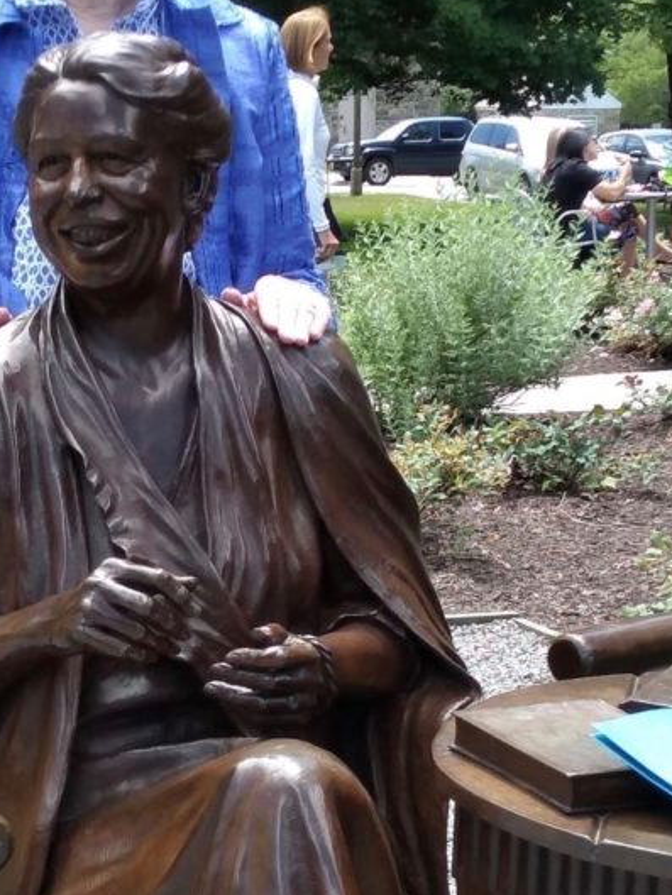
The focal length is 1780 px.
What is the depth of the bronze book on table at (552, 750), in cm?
208.0
